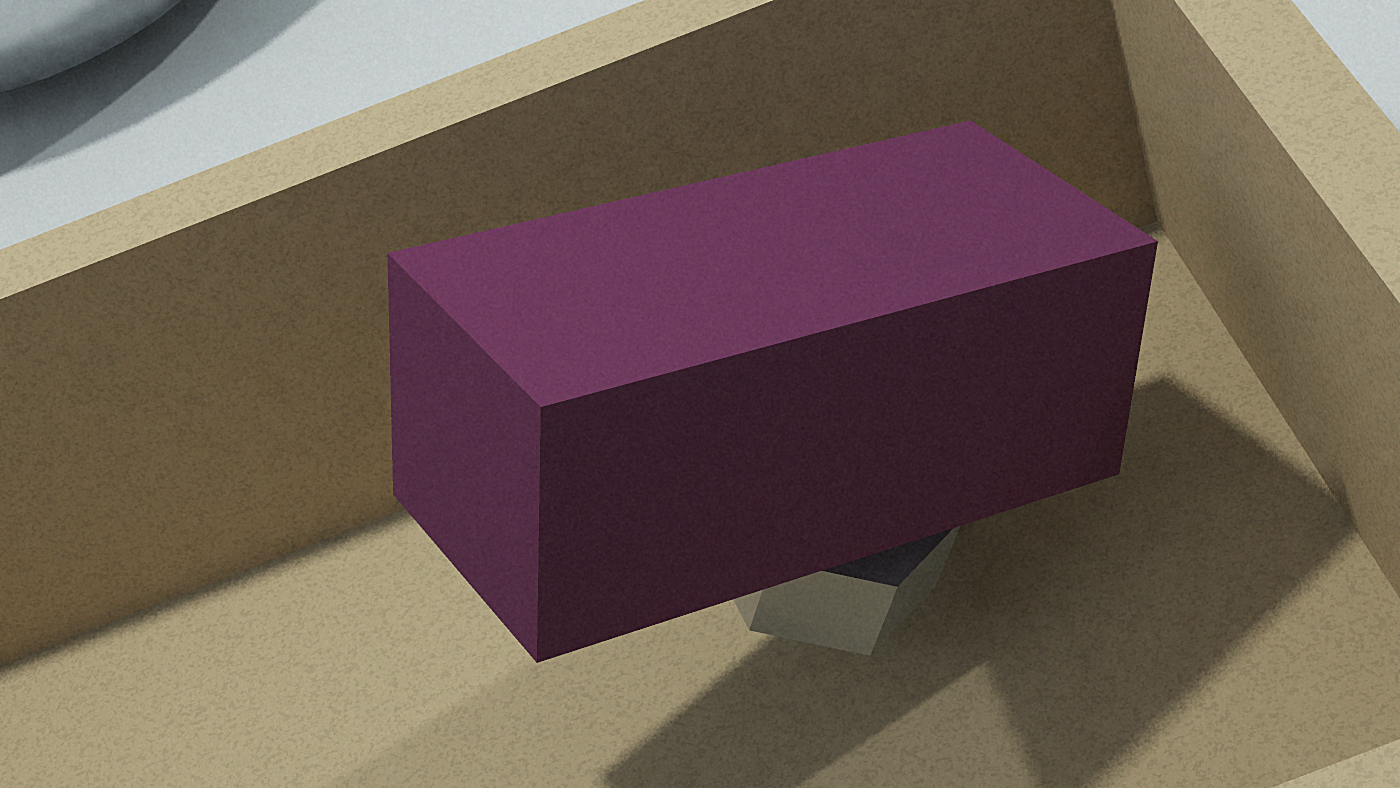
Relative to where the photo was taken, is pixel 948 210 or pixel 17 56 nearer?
pixel 948 210

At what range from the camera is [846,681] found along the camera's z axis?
1.210 feet

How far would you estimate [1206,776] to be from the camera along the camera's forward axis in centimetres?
33.7

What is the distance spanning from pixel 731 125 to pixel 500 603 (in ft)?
0.360

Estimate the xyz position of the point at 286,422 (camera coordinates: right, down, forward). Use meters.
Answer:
(-0.071, 0.005, 0.409)

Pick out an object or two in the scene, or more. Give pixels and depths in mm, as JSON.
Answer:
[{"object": "block", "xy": [757, 377], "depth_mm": 304}]

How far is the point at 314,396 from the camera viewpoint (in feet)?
1.334

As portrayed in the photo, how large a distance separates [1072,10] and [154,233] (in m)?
0.153

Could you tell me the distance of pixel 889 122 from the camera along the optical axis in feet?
1.303

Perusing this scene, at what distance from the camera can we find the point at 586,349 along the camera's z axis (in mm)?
299

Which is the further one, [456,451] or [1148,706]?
[1148,706]

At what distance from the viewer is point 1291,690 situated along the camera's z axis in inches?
13.53

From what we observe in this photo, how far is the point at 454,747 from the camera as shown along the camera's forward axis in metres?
0.383

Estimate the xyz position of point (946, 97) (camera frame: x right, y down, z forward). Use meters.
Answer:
(0.041, -0.049, 0.397)

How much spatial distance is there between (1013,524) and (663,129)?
8.5 cm

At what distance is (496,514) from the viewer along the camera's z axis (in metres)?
0.307

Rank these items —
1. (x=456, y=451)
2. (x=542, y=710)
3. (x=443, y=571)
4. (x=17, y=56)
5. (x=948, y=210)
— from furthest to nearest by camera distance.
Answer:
1. (x=17, y=56)
2. (x=443, y=571)
3. (x=542, y=710)
4. (x=948, y=210)
5. (x=456, y=451)

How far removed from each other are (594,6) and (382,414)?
154 mm
